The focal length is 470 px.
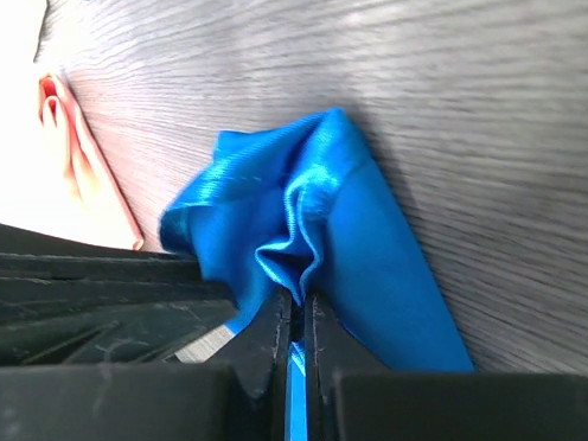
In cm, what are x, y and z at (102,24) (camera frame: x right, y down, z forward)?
(-11.5, -11.7, 28.6)

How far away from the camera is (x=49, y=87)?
430mm

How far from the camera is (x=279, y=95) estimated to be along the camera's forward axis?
15.3 cm

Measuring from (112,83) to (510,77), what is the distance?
0.937ft

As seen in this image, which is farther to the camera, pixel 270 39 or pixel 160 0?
pixel 160 0

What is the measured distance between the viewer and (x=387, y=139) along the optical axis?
11.8 centimetres

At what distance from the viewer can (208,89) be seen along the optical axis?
0.641 feet

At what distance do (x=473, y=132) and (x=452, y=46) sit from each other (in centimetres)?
1.8

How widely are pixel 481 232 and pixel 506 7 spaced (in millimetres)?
45

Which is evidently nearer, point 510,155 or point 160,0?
point 510,155

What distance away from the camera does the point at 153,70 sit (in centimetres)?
24.1

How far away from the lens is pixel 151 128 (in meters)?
0.28

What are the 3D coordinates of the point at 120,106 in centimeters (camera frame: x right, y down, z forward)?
(-11.5, -7.5, 31.4)

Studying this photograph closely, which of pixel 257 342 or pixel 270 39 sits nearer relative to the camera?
pixel 257 342

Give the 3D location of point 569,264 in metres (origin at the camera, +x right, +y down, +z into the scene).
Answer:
(0.053, 0.009, 0.087)

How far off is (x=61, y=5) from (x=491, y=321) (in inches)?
14.94

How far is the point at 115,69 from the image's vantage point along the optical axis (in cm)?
29.6

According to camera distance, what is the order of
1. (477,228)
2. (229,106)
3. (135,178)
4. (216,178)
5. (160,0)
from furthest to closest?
(135,178)
(160,0)
(229,106)
(216,178)
(477,228)

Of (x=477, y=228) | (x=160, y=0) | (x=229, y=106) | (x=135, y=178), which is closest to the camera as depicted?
(x=477, y=228)

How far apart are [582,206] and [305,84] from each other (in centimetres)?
8.4

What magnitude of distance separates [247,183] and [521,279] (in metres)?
0.07

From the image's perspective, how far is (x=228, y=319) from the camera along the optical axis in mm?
146

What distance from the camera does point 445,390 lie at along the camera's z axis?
33mm
